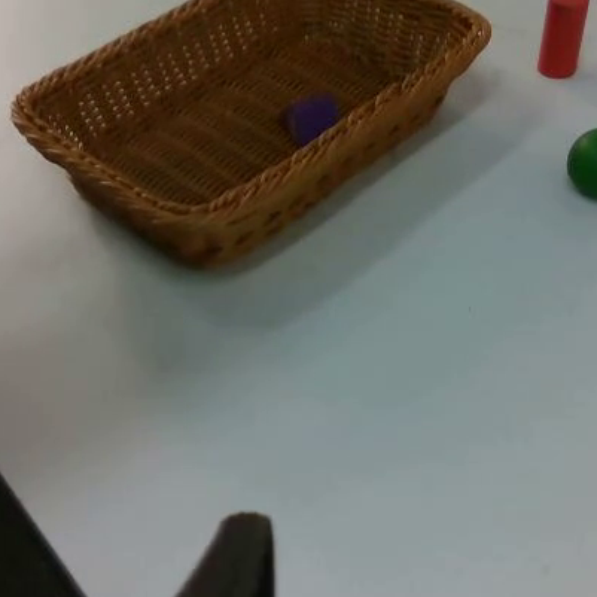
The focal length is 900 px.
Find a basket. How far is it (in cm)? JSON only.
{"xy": [332, 145], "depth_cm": 54.8}
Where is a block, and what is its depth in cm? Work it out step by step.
Pixel: (308, 116)
Edges: (291, 131), (334, 100)
Apparent size = √((334 - 291)² + (131 - 100)²) = 53 px
True size ≈ 3.8 cm
Distance = focal length × true size / apparent size = 900 × 3.8 / 53 = 64.5 cm
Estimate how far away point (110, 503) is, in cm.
45.2
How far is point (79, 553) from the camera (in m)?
0.43
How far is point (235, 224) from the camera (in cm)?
52.1
